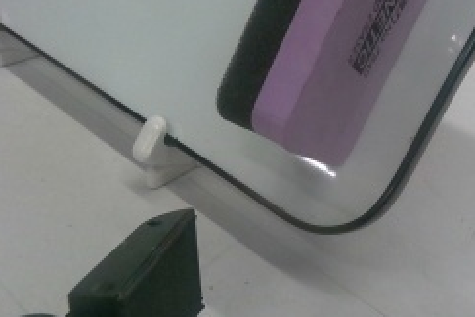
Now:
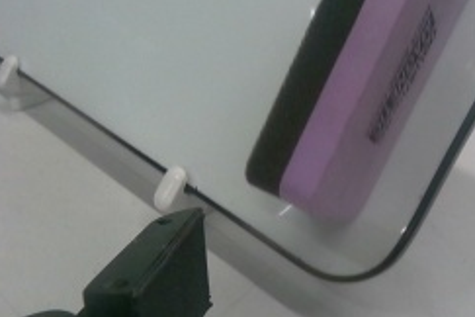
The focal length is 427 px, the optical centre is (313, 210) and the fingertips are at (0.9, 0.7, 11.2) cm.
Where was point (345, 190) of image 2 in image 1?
[326, 125]
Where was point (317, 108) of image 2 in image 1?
[293, 26]
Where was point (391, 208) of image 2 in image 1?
[380, 153]
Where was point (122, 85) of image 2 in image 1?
[101, 33]
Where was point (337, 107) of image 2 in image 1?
[315, 23]
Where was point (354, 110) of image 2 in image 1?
[333, 25]
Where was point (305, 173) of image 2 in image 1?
[279, 98]
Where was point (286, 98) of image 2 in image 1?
[259, 18]
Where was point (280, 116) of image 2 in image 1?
[253, 38]
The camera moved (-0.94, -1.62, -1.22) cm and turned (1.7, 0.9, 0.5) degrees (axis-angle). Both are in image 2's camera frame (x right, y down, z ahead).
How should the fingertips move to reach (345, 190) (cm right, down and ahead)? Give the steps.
Match in image 1: (326, 125)
Lens distortion: small
With the camera's turn undone = (326, 125) rotated by (-1.7, -0.9, -0.5) degrees = (319, 138)
Shift in y = 138 − 190 = -52 px
Pixels from centre = 138 − 210 = -72 px
Depth = (focal length × move down − pixels from centre × move ahead) ÷ shift = (427 × (-1.62) − (-72) × (-1.22)) ÷ (-52) = (-691.74 − 87.84) ÷ (-52) = -779.58 ÷ (-52) = 15.0 cm
Right of the camera = (x − centre x) × depth ÷ focal length = (345 − 313) × 15.0 ÷ 427 = 1.1 cm
Down from the camera = (y − centre y) × depth ÷ focal length = (190 − 210) × 15.0 ÷ 427 = -0.7 cm
From the fingertips = (right, down, depth) − fingertips = (1.1, -0.7, 15.0) − (0.9, 0.7, 11.2) = (0.2, -1.4, 3.8) cm
Between the fingers? no
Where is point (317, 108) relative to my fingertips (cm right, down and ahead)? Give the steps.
Match in image 1: (293, 26)
Lens distortion: small
With the camera's turn undone = (293, 26) rotated by (-1.7, -0.9, -0.5) degrees = (285, 41)
Shift in y = 41 − 108 = -67 px
Pixels from centre = 41 − 210 = -169 px
Depth = (focal length × move down − pixels from centre × move ahead) ÷ shift = (427 × (-1.62) − (-169) × (-1.22)) ÷ (-67) = (-691.74 − 206.18) ÷ (-67) = -897.92 ÷ (-67) = 13.4 cm
Right of the camera = (x − centre x) × depth ÷ focal length = (317 − 313) × 13.4 ÷ 427 = 0.1 cm
Down from the camera = (y − centre y) × depth ÷ focal length = (108 − 210) × 13.4 ÷ 427 = -3.2 cm
From the fingertips = (right, down, depth) − fingertips = (0.1, -3.2, 13.4) − (0.9, 0.7, 11.2) = (-0.8, -3.9, 2.2) cm
Between the fingers? no
